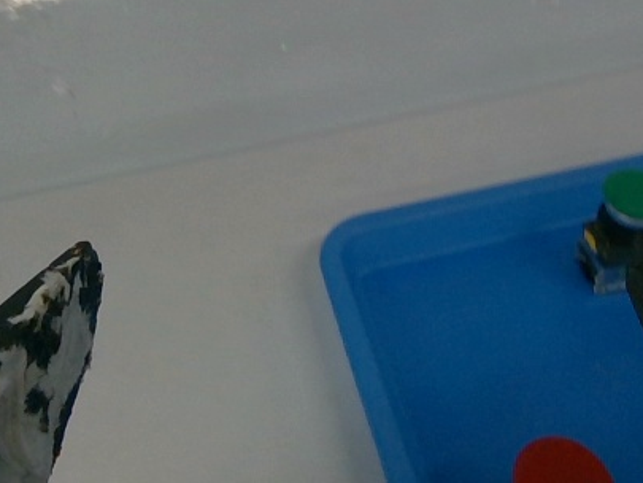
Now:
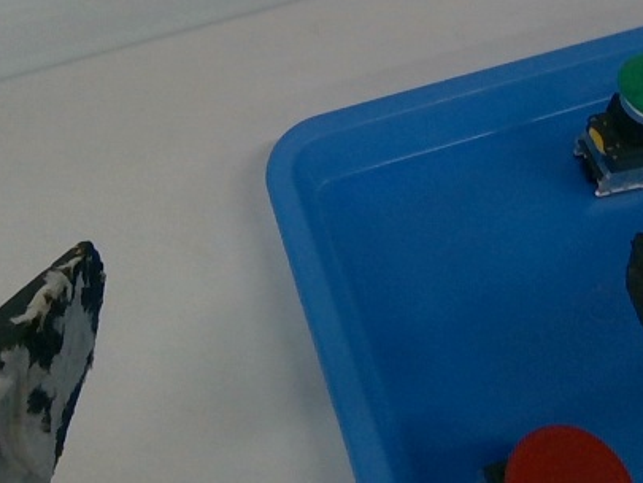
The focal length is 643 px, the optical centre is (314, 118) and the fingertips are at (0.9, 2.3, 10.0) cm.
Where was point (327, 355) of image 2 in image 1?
[370, 404]
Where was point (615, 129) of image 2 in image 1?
[604, 231]
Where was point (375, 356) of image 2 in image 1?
[408, 411]
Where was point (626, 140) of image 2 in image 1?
[613, 240]
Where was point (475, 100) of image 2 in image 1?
[491, 210]
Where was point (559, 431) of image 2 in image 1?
[554, 441]
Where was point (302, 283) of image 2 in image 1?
[349, 346]
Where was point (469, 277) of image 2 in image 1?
[487, 351]
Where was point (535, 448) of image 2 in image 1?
[534, 455]
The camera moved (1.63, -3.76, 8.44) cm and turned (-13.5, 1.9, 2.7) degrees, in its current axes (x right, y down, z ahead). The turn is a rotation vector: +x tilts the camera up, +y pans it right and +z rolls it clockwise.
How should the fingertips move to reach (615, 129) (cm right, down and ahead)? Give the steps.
Match in image 1: (604, 231)
Lens distortion: small
With the camera's turn undone = (604, 231) rotated by (13.5, -1.9, -2.7) degrees = (577, 65)
Disparity in y = 65 − 129 = -64 px
Pixels from centre = 65 − 118 = -53 px
Depth = (focal length × move down − pixels from centre × move ahead) / disparity = (643 × (-3.76) − (-53) × 8.44) / (-64) = (-2417.68 − (-447.32)) / (-64) = -1970.36 / (-64) = 30.8 cm
Right of the camera = (x − centre x) × depth / focal length = (615 − 314) × 30.8 / 643 = 14.4 cm
Down from the camera = (y − centre y) × depth / focal length = (129 − 118) × 30.8 / 643 = 0.5 cm
From the fingertips = (right, down, depth) − fingertips = (14.4, 0.5, 30.8) − (0.9, 2.3, 10.0) = (13.5, -1.8, 20.8) cm
Would the fingertips close on that exact spot? no
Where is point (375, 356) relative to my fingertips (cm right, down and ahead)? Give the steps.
Match in image 1: (408, 411)
Lens distortion: small
With the camera's turn undone = (408, 411) rotated by (13.5, -1.9, -2.7) degrees = (389, 238)
Disparity in y = 238 − 356 = -118 px
Pixels from centre = 238 − 118 = 120 px
Depth = (focal length × move down − pixels from centre × move ahead) / disparity = (643 × (-3.76) − 120 × 8.44) / (-118) = (-2417.68 − 1012.8) / (-118) = -3430.48 / (-118) = 29.1 cm
Right of the camera = (x − centre x) × depth / focal length = (375 − 314) × 29.1 / 643 = 2.8 cm
Down from the camera = (y − centre y) × depth / focal length = (356 − 118) × 29.1 / 643 = 10.8 cm
From the fingertips = (right, down, depth) − fingertips = (2.8, 10.8, 29.1) − (0.9, 2.3, 10.0) = (1.9, 8.5, 19.1) cm
Would the fingertips close on that exact spot? no
